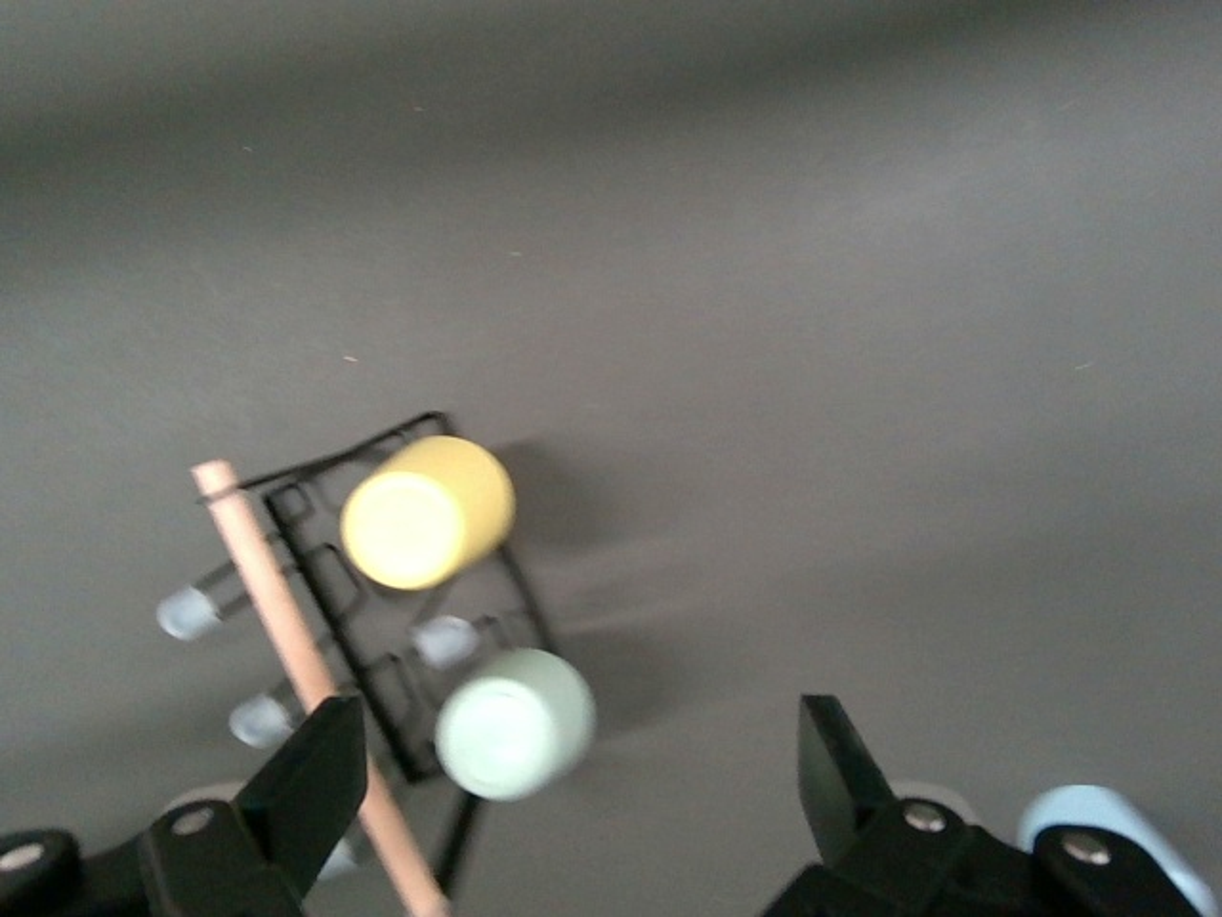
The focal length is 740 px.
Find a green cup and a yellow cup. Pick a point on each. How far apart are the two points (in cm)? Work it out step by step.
Green cup: at (510, 723), depth ≈ 36.2 cm
Yellow cup: at (422, 514), depth ≈ 34.4 cm
Offset across the image ≈ 11.1 cm
Depth offset = 36.2 − 34.4 = 1.8 cm
Straight-line distance = √(offset across the image² + depth offset²) = √(11.1² + 1.8²) = 11.2 cm
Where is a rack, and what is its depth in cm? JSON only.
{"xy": [314, 543], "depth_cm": 50.1}
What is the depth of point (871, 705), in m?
0.520
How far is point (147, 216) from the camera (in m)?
0.478
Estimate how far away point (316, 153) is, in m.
0.476
